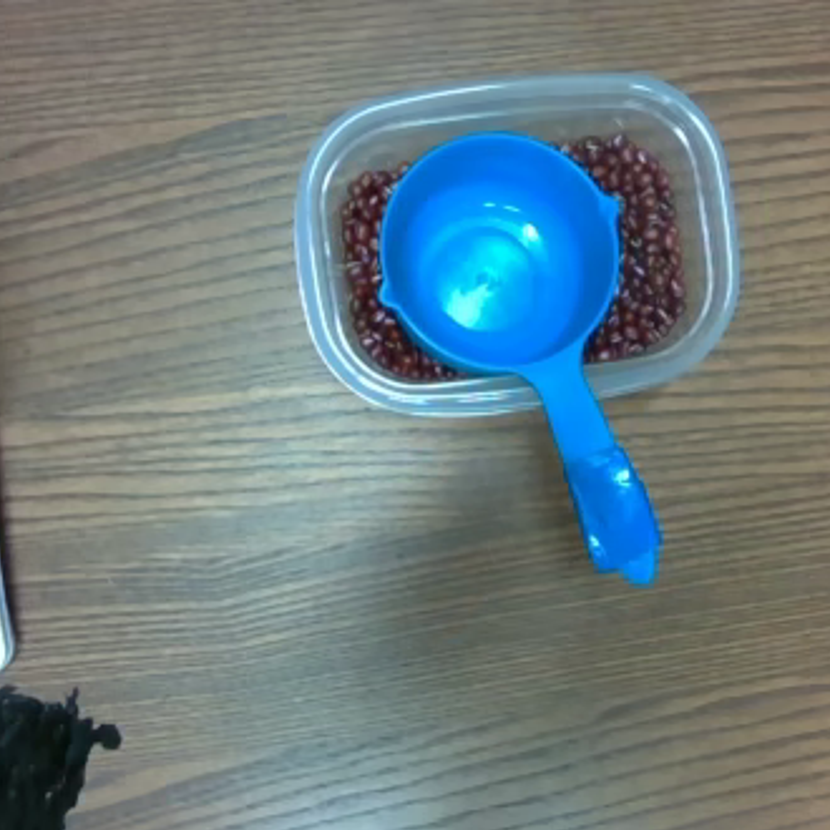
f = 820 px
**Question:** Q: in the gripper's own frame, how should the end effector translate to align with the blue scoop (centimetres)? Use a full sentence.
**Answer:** In the wrist camera view, aligning the jaws with the blue scoop takes a move of 0.7 centimetres right and 0.8 centimetres up.

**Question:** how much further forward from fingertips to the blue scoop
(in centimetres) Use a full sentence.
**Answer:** The fingertips would draw even with the blue scoop after a forward move of 27.2 centimetres.

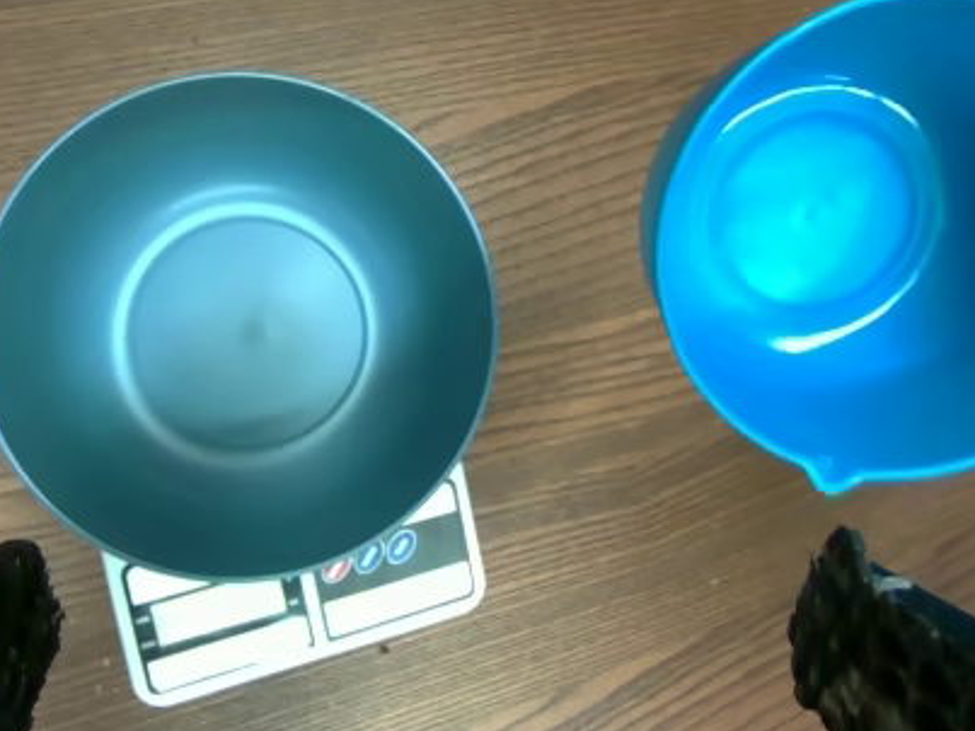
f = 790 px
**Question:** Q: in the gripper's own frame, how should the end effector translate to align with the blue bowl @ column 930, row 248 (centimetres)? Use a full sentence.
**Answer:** In the wrist camera view, aligning the jaws with the blue bowl @ column 930, row 248 takes a move of 10.9 centimetres right and 0.9 centimetres up.

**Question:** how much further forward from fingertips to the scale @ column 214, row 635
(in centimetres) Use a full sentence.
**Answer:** The fingertips would draw even with the scale after a forward move of 16.0 centimetres.

